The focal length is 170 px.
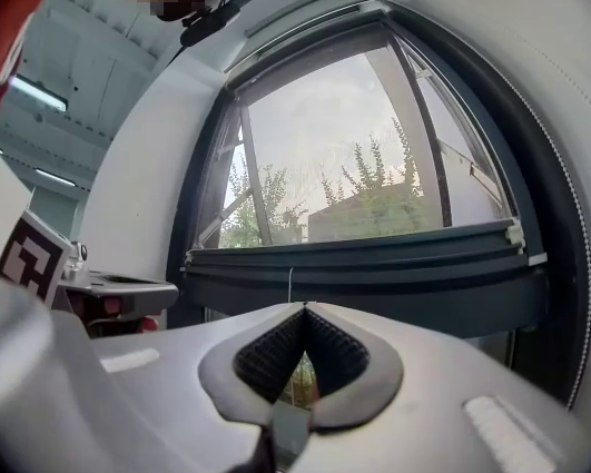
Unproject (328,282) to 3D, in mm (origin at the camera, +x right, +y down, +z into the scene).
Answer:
(43, 59, 215)

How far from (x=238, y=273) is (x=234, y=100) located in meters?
0.740

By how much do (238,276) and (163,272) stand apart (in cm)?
26.8

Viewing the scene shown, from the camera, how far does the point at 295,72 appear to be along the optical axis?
48.9cm

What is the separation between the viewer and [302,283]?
23.5 cm

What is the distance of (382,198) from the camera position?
49.8cm

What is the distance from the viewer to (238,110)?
0.624 metres

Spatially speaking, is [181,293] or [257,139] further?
[257,139]

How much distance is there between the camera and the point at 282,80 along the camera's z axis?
523 mm

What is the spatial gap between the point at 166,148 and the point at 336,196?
0.569 meters

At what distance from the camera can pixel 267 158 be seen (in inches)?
25.87

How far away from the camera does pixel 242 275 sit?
0.300 meters

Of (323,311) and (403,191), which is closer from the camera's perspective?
(323,311)

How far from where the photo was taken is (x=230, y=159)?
0.615 meters

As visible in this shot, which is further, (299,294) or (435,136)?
(435,136)

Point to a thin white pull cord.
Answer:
[289, 285]

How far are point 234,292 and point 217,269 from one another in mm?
66

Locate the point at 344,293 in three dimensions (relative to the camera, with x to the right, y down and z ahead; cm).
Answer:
(6.2, 7.4, 20.9)
